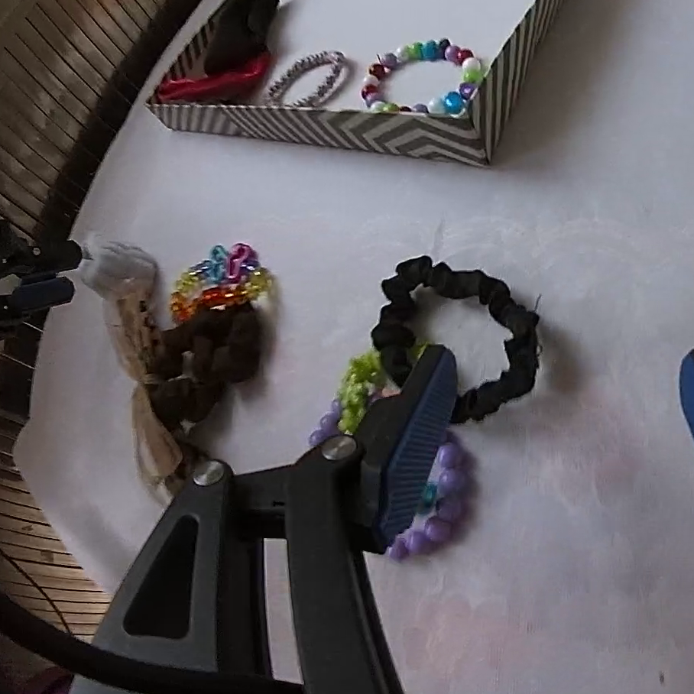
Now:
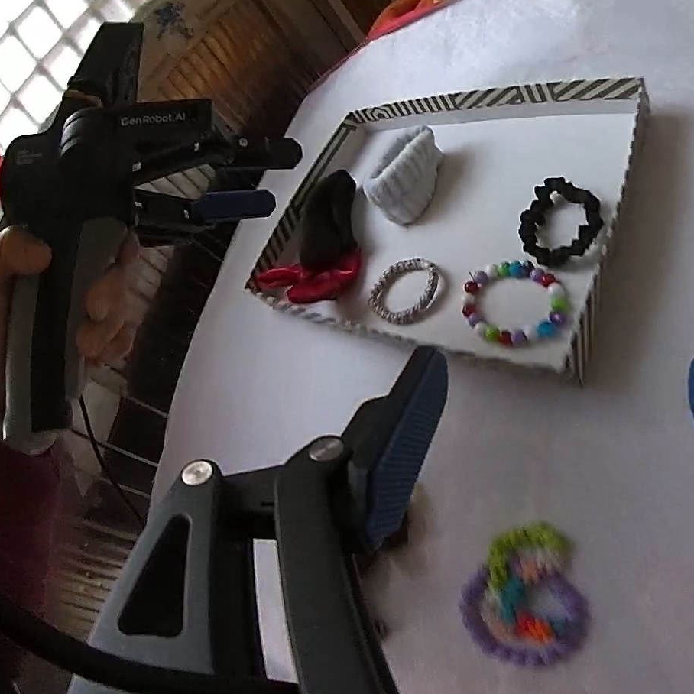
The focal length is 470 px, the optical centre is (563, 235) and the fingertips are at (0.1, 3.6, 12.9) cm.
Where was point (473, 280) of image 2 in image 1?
[380, 63]
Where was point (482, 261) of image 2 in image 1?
[395, 49]
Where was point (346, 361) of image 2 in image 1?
[238, 169]
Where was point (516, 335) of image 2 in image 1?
[416, 109]
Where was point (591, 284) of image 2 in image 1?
[504, 47]
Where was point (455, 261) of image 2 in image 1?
[365, 52]
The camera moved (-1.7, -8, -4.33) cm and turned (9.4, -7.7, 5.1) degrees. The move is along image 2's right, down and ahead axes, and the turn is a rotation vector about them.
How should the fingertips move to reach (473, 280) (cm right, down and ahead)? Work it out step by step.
In image 1: (380, 63)
Lens distortion: too large to triangulate
Depth by eye ≈ 31.5 cm
Right of the camera ≈ -6.2 cm
Down from the camera ≈ 3.1 cm
From the fingertips = (right, down, depth) - fingertips = (-6.2, 3.1, 31.5) - (0.1, 3.6, 12.9) = (-6.3, -0.5, 18.6) cm
Is that point where the fingertips would close? no
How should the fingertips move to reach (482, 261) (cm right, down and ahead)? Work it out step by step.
In image 1: (395, 49)
Lens distortion: too large to triangulate
Depth by eye ≈ 33.0 cm
Right of the camera = (x - centre x) * depth / focal length = (482 - 563) * 33.0 / 470 = -5.7 cm
Down from the camera = (y - centre y) * depth / focal length = (261 - 235) * 33.0 / 470 = 1.8 cm
From the fingertips = (right, down, depth) - fingertips = (-5.7, 1.8, 33.0) - (0.1, 3.6, 12.9) = (-5.8, -1.8, 20.1) cm
Is that point where the fingertips would close? no
